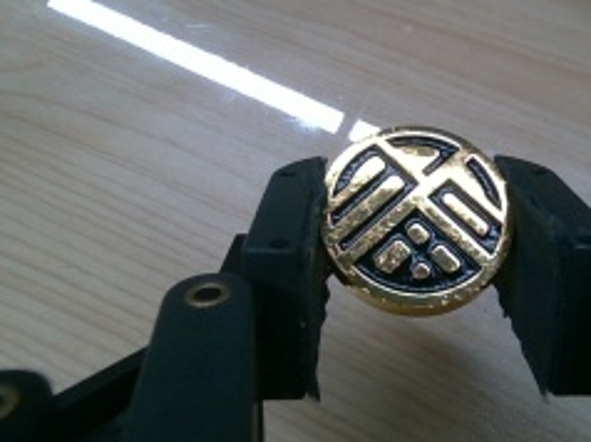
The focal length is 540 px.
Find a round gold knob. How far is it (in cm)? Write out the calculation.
Position in the image: (415, 217)
Opposite edges: (415, 127), (415, 314)
Apparent size = 314 − 127 = 187 px
Actual size ≈ 3.2 cm
Depth = focal length × actual size ÷ apparent size = 540 × 3.2 ÷ 187 = 9.2 cm
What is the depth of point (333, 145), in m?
0.160
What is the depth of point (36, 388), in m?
0.055
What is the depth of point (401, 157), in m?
0.093
